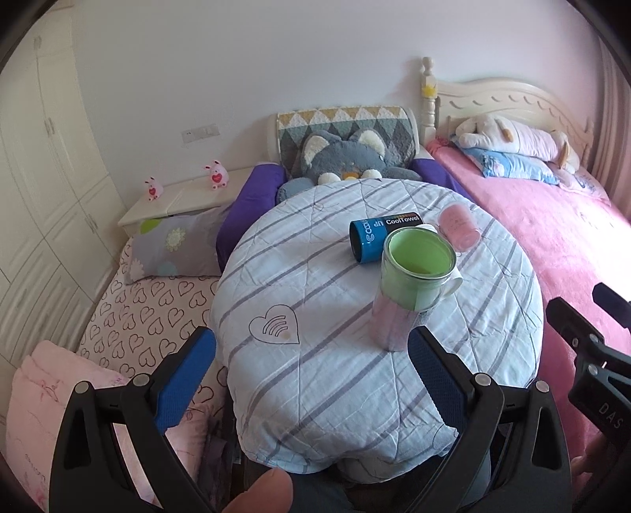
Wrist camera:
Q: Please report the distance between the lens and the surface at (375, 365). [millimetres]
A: Close to 253 millimetres.
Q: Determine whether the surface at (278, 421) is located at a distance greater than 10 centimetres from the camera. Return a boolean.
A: True
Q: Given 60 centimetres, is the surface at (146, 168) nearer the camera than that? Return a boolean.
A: False
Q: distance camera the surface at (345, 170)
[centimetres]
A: About 97.6 centimetres from the camera.
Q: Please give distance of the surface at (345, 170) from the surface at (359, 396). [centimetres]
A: That's roughly 92.0 centimetres.
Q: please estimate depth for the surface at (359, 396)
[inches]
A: 9.0 inches from the camera.
